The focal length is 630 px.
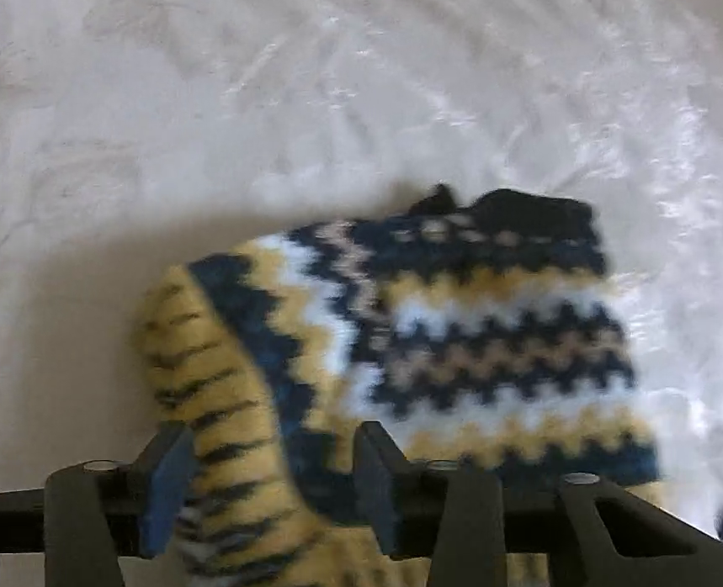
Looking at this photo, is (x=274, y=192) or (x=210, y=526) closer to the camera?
(x=210, y=526)

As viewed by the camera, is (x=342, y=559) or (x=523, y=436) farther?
(x=523, y=436)

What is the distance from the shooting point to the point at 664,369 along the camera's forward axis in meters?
0.342

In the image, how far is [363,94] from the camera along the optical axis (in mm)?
348

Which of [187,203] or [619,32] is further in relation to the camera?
[619,32]

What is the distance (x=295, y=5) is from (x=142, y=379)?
270 millimetres

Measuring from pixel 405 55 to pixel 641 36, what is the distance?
333 mm

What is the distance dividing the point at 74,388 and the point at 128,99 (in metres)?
0.150

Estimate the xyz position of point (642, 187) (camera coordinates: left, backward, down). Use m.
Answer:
(-0.211, -0.431, -0.078)

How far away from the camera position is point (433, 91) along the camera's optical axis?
0.383 m

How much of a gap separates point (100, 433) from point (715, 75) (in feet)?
2.290

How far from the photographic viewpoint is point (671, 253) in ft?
1.313

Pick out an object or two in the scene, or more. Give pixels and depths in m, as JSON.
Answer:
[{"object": "folded knitted garment", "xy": [417, 356], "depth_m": 0.240}, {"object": "bedspread", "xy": [29, 70], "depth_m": 0.266}]

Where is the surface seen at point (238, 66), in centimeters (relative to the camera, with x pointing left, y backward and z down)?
(6.4, -32.1, -12.4)

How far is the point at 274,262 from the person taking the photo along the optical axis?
0.772ft

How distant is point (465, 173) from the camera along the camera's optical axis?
0.350m

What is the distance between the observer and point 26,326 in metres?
0.208

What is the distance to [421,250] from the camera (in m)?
0.263
